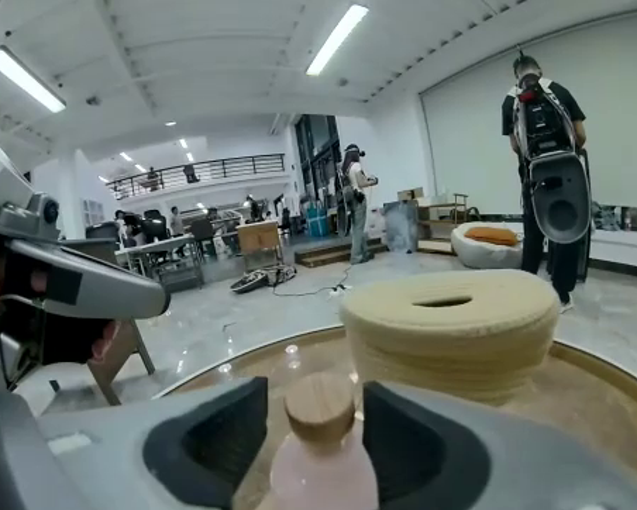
Operator: What's the distance to the spot at (330, 217) from the camera position?
Robot: About 5.63 m from the camera.
Operator: At what distance from the camera does the spot at (157, 138) appear?
Robot: About 6.15 m.
Operator: Estimate the real-world distance between the spot at (243, 337) and the spot at (302, 104).
Robot: Roughly 3.93 m in a straight line.
Operator: Compute the depth of the spot at (378, 261) in camera coordinates.
Robot: Around 2.98 m.
